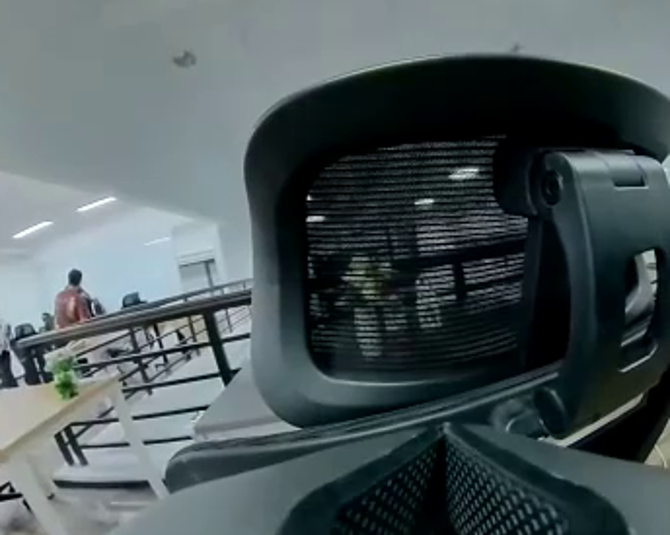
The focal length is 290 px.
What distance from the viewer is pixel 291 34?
2.57 m

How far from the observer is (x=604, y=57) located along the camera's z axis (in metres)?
2.00

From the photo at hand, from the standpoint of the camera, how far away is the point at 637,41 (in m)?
1.53

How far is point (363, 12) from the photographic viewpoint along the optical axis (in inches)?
92.78

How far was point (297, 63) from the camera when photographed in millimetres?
2949

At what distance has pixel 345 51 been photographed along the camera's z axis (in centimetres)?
284.0

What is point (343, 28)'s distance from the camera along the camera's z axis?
8.339 ft

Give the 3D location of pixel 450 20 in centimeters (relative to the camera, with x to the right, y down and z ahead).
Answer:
(94.3, -254.4, 232.2)

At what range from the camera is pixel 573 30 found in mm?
2018

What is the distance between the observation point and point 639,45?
1.53 metres
